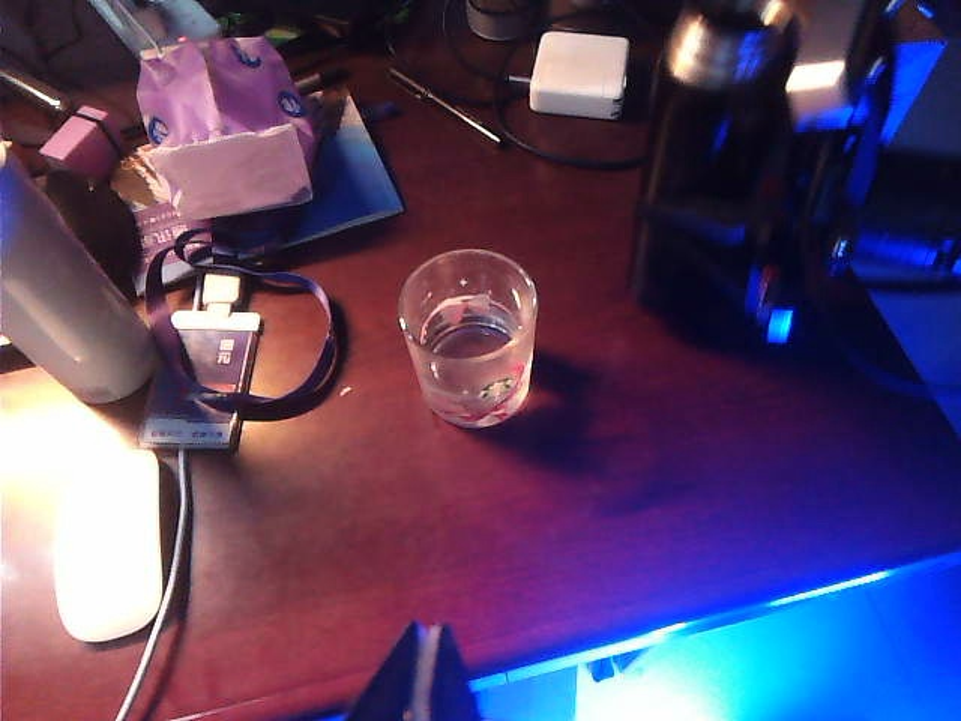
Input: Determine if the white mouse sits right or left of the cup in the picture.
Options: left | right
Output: left
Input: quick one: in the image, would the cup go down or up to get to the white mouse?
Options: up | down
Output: down
